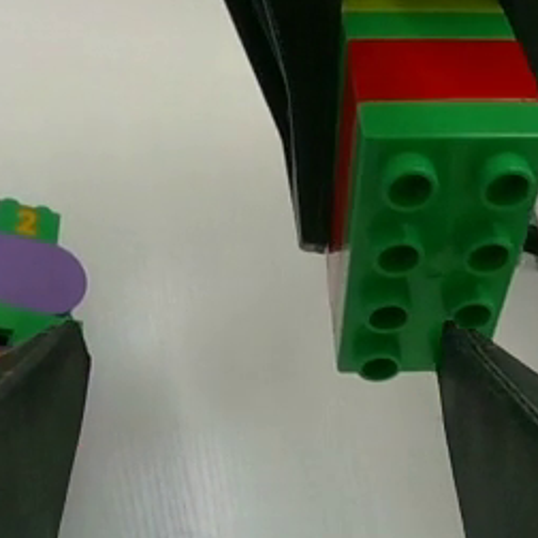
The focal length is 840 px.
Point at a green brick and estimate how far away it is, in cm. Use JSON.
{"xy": [447, 169], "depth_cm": 13.8}
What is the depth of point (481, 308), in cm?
16.0
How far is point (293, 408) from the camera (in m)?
0.453
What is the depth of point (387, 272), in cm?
14.8
